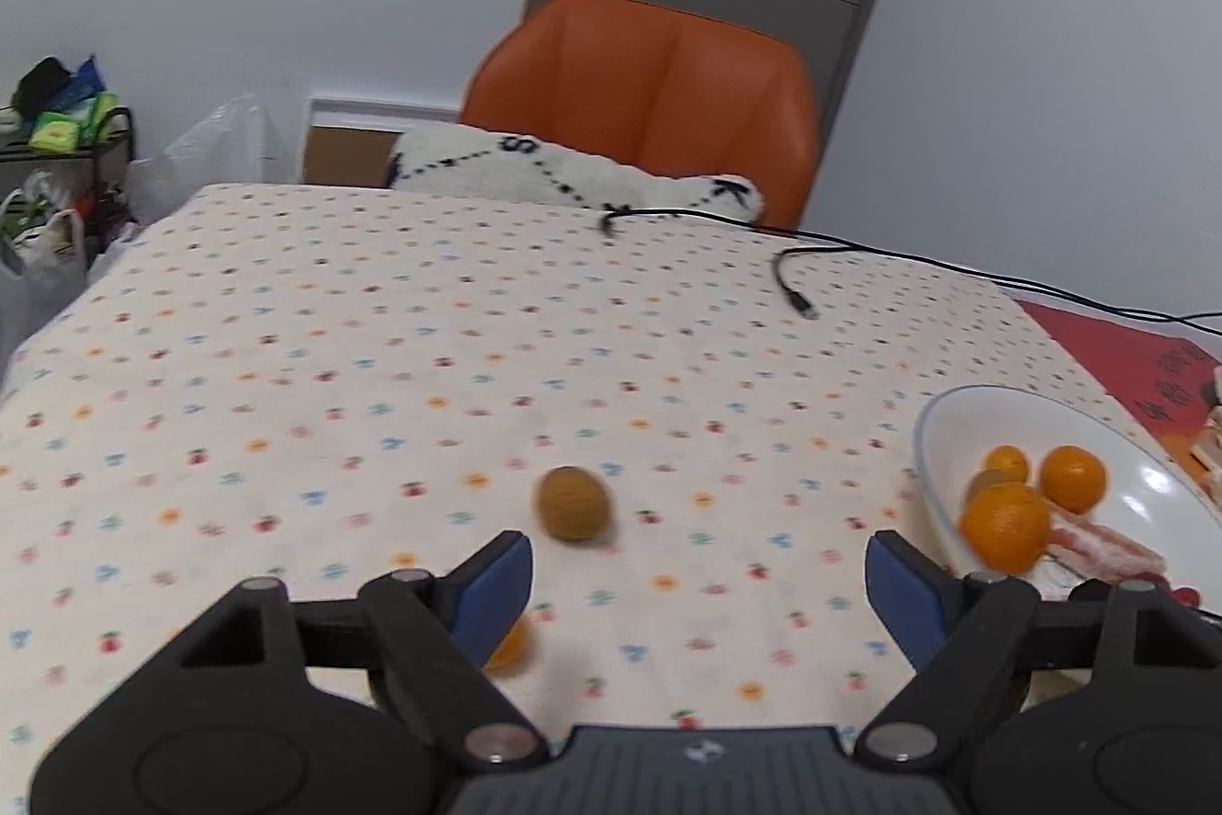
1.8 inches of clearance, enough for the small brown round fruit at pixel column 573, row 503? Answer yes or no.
Yes

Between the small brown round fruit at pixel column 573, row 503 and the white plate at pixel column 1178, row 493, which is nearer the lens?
The small brown round fruit

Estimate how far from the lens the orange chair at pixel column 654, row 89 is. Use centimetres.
89 centimetres

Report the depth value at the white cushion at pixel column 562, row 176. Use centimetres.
81 centimetres

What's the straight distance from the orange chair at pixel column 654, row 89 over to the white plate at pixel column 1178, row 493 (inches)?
32 inches

